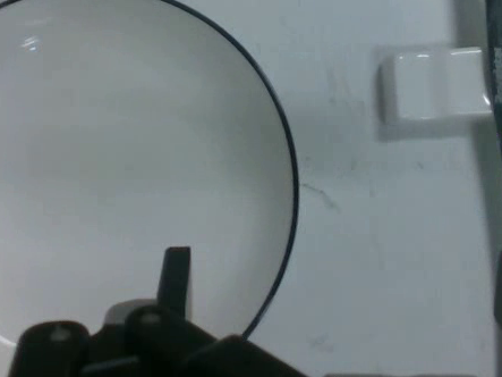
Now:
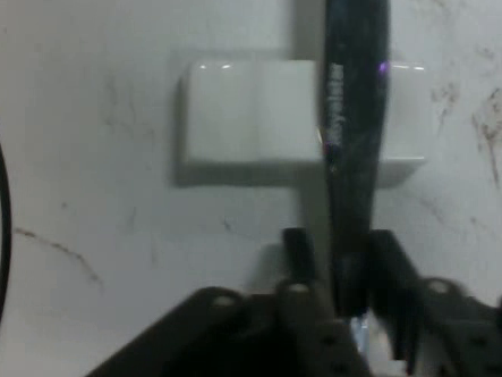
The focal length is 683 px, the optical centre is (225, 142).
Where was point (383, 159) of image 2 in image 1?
out of view
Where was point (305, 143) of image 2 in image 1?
[479, 104]
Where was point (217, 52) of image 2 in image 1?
[403, 48]
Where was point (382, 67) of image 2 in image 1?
out of view
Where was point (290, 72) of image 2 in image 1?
[463, 56]
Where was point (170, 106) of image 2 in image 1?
[374, 87]
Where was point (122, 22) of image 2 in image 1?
[336, 33]
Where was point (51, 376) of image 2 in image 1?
[312, 271]
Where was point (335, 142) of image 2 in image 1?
[501, 100]
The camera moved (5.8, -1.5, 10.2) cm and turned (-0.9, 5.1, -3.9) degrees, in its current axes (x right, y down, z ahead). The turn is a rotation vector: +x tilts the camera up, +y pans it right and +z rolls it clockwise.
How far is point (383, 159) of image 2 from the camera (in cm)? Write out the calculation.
Match in image 1: out of view, so can't triangulate
Depth by eye ≈ 19.3 cm
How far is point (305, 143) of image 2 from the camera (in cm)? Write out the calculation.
Match in image 1: (479, 104)
Lens distortion: small
Corrected for the turn = (479, 104) rotated by (0.9, -5.1, 3.9) degrees = (414, 109)
Parallax in x = 414 - 305 = 109 px
Pixels from centre = 414 - 225 = 189 px
Depth = (focal length × move right - pixels from centre × move ahead) / parallax = (683 × 5.8 - 189 × 10.2) / 109 = (3961.4 - 1927.8) / 109 = 2033.6 / 109 = 18.7 cm
